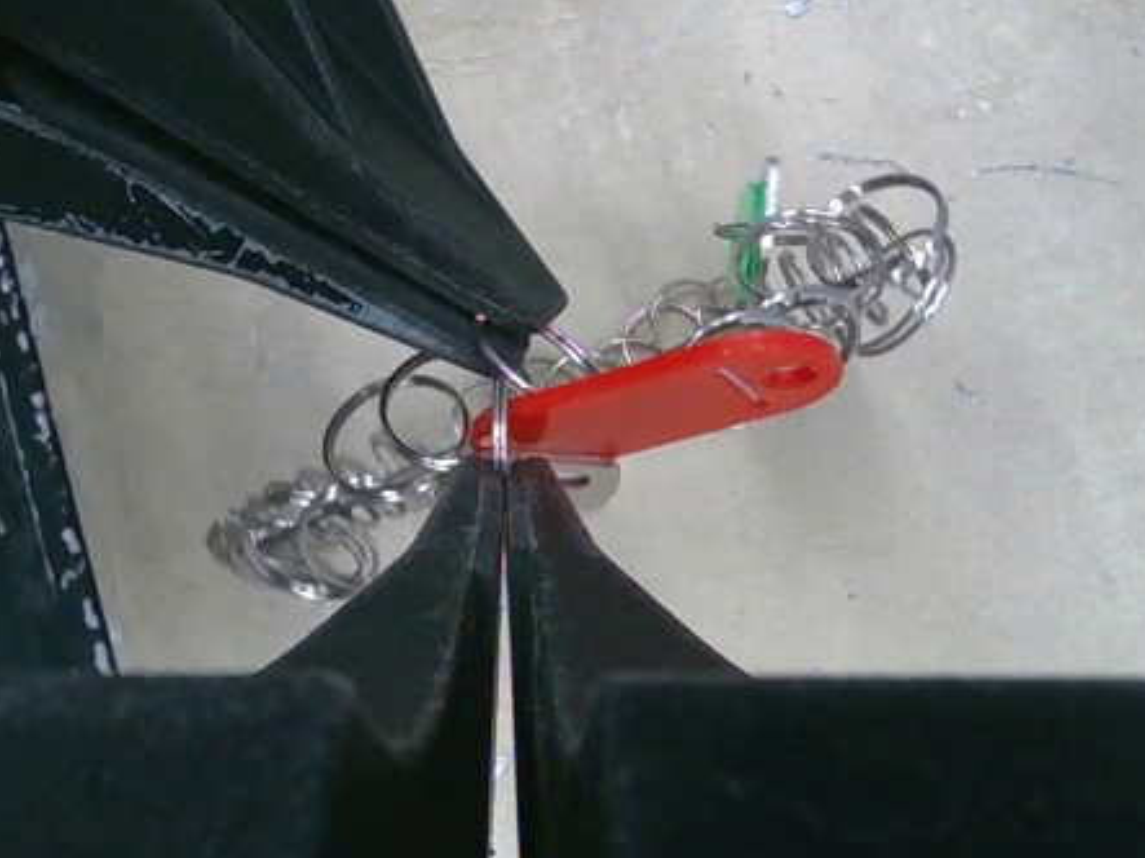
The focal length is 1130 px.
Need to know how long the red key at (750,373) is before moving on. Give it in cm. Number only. 5.0
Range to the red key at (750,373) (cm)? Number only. 16.5
